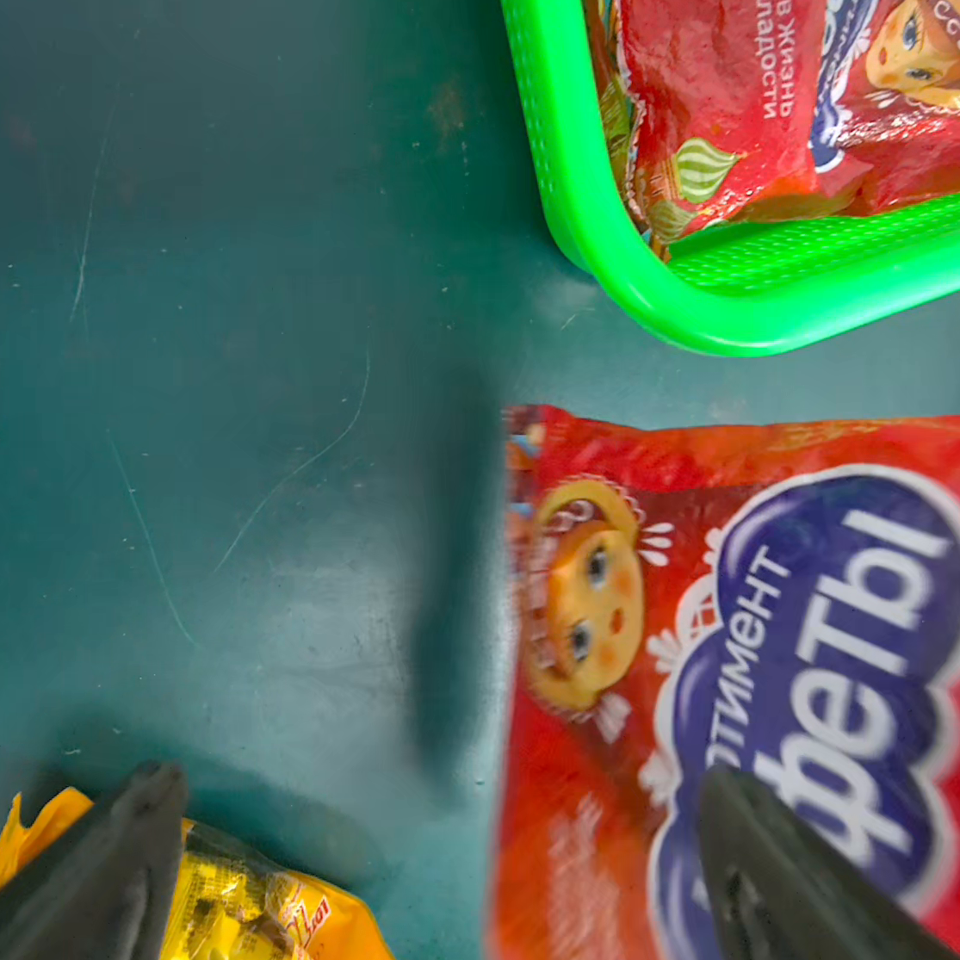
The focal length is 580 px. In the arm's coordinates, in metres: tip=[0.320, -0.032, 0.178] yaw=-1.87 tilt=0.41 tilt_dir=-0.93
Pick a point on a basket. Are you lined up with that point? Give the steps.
Basket: pixel (757, 289)
Going straight down, the gripper lands at: (348, 542)
Offset right in the image ≈ 0.124 m
Offset up in the image ≈ 0.093 m
Image right, in the arm's axes = (cos(yaw), sin(yaw)) = (cos(-1.87), sin(-1.87)) = (-0.295, -0.956)
Image up, in the arm's axes = (-sin(yaw), cos(yaw)) = (0.956, -0.295)
Move = offset right × image right + offset up × image up = 0.124 × (-0.295, -0.956) + 0.093 × (0.956, -0.295) = (0.052, -0.146) m
Goal = tip + move = (0.320, -0.032) + (0.052, -0.146) = (0.372, -0.178) m
Distance to move = √(0.052² + (-0.146)²) = 0.155 m
Lined up (within 0.02 m)? 0.155 ≥ 0.02, so no
